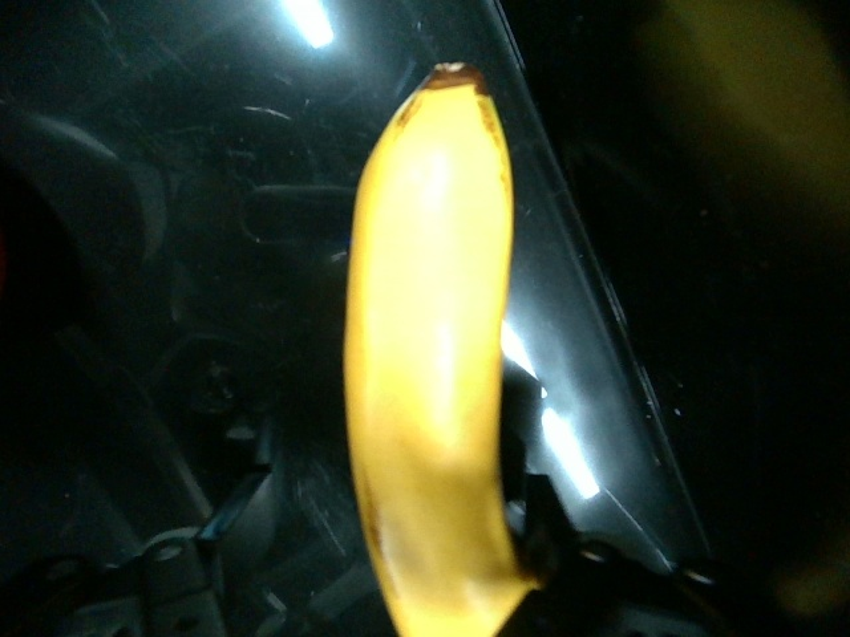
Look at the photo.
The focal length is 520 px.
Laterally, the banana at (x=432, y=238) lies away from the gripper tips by 0.011m right.
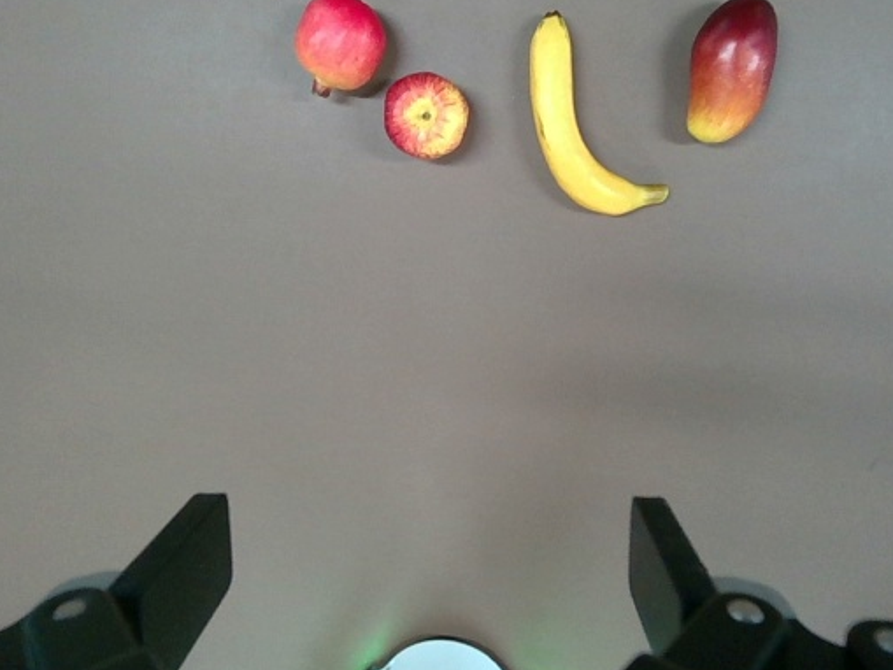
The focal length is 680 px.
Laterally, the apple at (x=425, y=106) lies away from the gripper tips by 0.029m left.
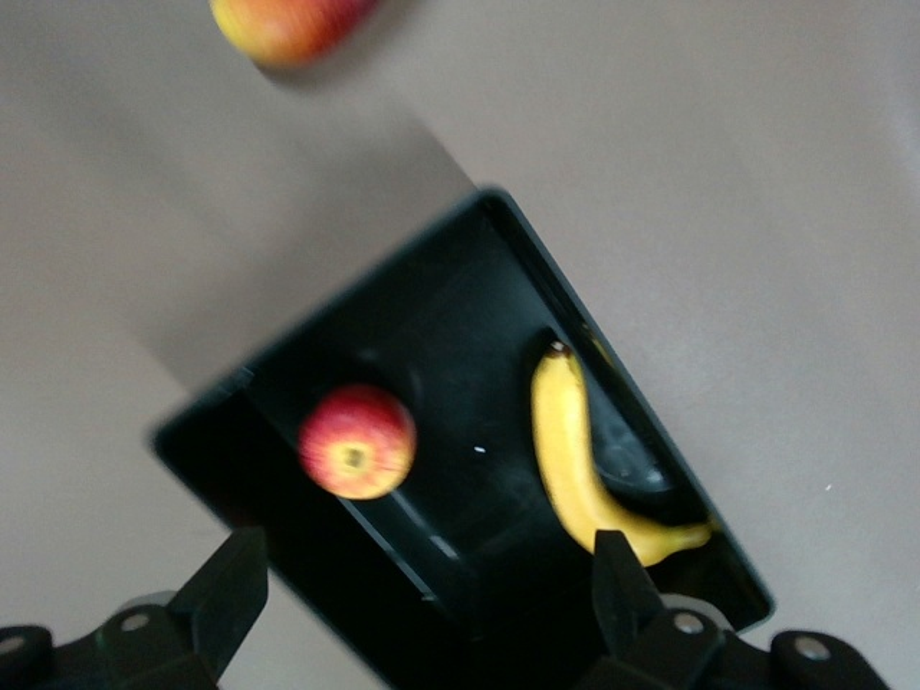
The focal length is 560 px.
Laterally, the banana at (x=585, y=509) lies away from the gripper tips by 0.093m right.
